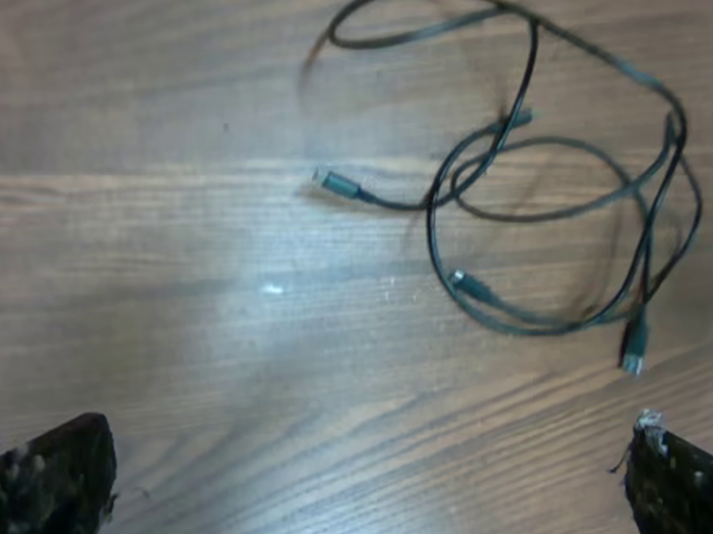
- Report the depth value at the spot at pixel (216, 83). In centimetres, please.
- 33.6cm
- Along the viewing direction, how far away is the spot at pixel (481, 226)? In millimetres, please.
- 377mm
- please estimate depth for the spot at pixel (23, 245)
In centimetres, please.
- 30.5cm
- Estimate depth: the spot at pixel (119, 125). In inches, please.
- 12.6in
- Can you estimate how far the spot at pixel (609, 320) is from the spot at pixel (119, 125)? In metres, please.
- 0.371m
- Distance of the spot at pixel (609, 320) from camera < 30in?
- yes
